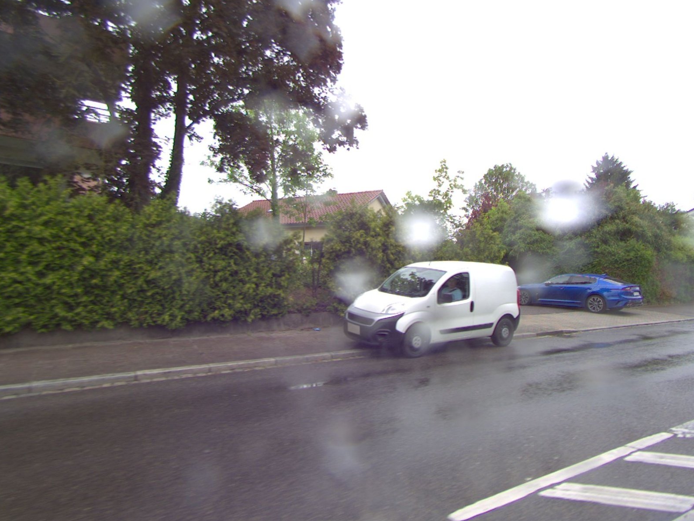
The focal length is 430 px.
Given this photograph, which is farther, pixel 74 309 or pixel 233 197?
pixel 233 197

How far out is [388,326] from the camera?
25.2ft

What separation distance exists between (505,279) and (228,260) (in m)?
5.98

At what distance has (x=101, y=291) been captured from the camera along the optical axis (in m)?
8.07

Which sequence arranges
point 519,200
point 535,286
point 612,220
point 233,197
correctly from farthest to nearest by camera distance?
point 519,200, point 612,220, point 535,286, point 233,197

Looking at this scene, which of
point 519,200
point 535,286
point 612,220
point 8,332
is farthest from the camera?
point 519,200

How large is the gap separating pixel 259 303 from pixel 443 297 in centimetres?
412

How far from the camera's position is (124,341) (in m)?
8.18

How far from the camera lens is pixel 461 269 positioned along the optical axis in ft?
28.6

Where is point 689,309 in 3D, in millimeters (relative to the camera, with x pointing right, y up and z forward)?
(13086, -1794, 16354)

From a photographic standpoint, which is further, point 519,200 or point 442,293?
point 519,200

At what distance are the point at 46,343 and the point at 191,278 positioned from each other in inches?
105

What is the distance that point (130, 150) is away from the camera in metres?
9.17

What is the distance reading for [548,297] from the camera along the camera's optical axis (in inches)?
685

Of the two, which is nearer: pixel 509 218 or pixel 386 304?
pixel 386 304

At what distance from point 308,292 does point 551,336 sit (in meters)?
6.61

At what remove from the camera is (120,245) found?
27.0 feet

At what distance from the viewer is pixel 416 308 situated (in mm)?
7918

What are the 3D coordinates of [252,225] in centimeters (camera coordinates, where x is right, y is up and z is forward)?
(-209, 74, 956)

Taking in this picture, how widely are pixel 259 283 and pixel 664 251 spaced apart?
62.0ft

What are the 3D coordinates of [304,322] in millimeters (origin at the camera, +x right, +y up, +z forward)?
(-1036, -1456, 10426)

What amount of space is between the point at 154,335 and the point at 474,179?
61.5 metres

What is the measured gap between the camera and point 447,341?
9.35m
